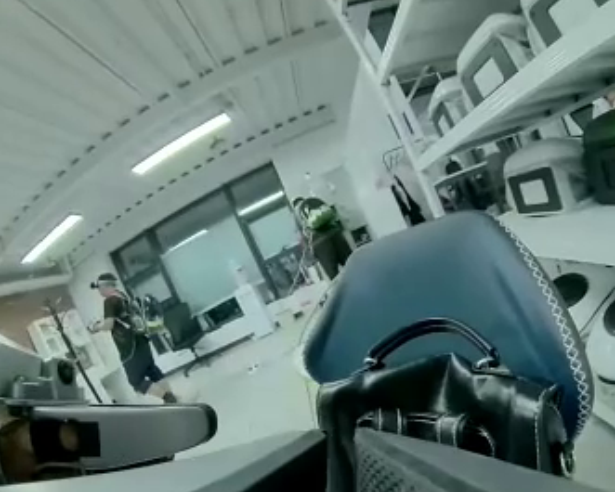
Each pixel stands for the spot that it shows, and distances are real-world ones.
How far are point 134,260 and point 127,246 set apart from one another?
0.299 metres

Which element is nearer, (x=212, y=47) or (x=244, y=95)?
(x=212, y=47)

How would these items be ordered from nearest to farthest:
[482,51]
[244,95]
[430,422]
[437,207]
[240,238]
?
1. [430,422]
2. [482,51]
3. [437,207]
4. [244,95]
5. [240,238]

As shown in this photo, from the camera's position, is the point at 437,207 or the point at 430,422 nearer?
the point at 430,422

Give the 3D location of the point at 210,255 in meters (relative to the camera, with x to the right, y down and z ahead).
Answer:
(-1.572, 0.127, 4.521)

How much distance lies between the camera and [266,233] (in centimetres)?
452.0

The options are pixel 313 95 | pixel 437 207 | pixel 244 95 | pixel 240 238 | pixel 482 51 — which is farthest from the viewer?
pixel 240 238

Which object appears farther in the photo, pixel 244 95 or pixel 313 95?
pixel 313 95

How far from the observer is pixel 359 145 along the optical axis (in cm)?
409.2

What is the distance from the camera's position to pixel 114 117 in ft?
8.196

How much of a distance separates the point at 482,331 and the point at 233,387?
9.631ft

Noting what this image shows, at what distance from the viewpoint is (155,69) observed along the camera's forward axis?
2258mm

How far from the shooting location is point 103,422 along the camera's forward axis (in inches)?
4.12

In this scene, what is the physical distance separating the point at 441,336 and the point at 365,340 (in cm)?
18.5

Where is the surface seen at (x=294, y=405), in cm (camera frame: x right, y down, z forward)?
(-11.5, 115.2, 183.4)

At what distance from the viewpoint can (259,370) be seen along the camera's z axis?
2.843m

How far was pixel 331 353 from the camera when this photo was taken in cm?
48.3

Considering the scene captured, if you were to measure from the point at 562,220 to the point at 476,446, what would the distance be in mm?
843

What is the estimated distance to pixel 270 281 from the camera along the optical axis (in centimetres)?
445.2

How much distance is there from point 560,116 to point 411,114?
3.767 m

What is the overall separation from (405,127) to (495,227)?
3.295ft

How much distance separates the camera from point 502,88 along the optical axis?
0.522 meters

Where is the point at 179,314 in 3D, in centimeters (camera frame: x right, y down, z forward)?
(-204.5, 103.3, 420.0)
